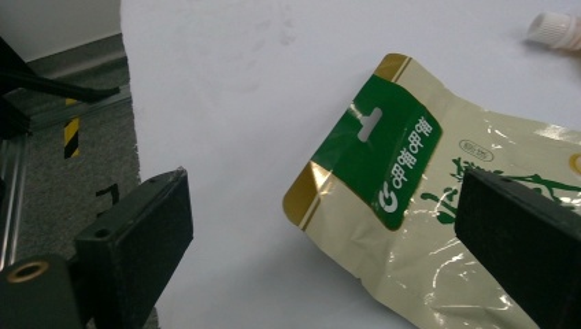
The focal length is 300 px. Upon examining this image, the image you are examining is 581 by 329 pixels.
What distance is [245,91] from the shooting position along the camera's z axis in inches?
7.98

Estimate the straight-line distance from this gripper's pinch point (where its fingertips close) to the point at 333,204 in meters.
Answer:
0.014

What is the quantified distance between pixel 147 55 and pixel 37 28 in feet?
4.263

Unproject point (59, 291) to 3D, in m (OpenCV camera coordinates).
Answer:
(-0.041, 0.023, 0.053)

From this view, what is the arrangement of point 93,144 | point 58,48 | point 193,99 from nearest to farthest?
point 193,99 < point 93,144 < point 58,48

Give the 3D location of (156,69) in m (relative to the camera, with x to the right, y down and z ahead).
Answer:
(-0.103, -0.073, 0.227)

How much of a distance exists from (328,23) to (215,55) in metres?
0.092

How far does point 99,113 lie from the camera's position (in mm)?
1096

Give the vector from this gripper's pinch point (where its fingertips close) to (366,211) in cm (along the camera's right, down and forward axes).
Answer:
(2.3, 1.3, 1.5)

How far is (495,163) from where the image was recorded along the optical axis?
0.153 m

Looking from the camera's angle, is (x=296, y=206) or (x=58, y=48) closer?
(x=296, y=206)

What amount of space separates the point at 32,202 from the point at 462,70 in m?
1.178

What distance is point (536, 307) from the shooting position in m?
0.066

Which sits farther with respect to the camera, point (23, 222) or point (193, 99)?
point (23, 222)

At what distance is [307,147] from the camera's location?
17.2cm

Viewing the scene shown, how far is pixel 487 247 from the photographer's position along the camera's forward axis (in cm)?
8.0

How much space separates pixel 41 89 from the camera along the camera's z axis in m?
1.021

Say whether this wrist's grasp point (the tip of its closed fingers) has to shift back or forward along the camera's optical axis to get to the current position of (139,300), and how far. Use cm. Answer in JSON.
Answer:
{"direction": "back", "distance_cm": 4.7}

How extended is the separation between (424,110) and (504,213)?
0.104 metres

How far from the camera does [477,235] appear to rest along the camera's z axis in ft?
0.275

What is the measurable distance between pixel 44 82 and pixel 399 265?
4.269 ft

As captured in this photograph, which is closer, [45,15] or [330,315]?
[330,315]

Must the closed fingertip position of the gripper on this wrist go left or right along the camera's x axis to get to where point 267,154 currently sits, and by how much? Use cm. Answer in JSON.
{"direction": "left", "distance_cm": 2.3}

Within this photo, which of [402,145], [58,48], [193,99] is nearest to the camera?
[402,145]

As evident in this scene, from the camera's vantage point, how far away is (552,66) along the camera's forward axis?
0.185m

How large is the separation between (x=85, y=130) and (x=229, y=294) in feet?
3.856

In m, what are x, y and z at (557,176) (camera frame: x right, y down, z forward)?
(0.131, 0.006, 0.145)
